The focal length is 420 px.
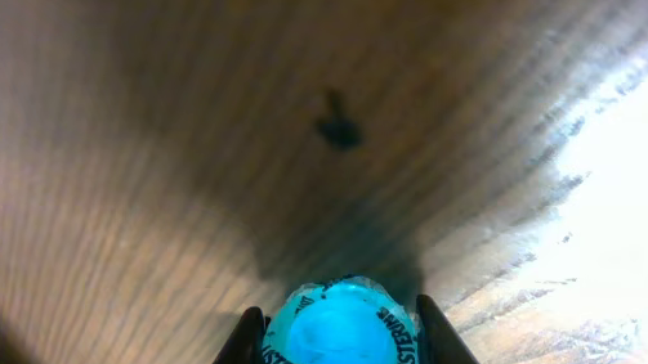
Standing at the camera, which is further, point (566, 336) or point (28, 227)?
point (28, 227)

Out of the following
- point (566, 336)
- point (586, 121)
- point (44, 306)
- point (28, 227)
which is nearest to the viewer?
point (586, 121)

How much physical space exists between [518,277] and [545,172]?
26mm

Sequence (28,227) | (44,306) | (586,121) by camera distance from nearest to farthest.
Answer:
(586,121) < (28,227) < (44,306)

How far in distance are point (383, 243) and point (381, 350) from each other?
0.025 meters

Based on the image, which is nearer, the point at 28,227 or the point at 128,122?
the point at 128,122

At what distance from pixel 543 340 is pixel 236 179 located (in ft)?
0.263

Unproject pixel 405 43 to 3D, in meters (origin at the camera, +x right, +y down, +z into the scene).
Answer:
(0.014, -0.023, 0.070)

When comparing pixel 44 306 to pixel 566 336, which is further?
pixel 44 306

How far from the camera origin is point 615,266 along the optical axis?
81 mm

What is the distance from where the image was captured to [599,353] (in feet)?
0.307

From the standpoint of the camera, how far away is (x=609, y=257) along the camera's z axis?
3.18 inches

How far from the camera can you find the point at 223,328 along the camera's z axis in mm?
124

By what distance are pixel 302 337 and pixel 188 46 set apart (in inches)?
2.33

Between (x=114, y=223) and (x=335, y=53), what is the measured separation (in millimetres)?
78

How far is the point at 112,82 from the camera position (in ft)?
0.293

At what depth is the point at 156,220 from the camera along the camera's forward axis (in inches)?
4.23

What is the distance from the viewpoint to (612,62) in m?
0.064

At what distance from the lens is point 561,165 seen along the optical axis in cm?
7.4

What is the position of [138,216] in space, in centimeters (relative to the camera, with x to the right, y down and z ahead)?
(-4.8, 0.9, 10.9)

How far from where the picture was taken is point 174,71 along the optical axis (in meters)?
0.084

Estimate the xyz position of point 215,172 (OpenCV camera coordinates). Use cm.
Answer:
(-2.4, -0.2, 9.4)
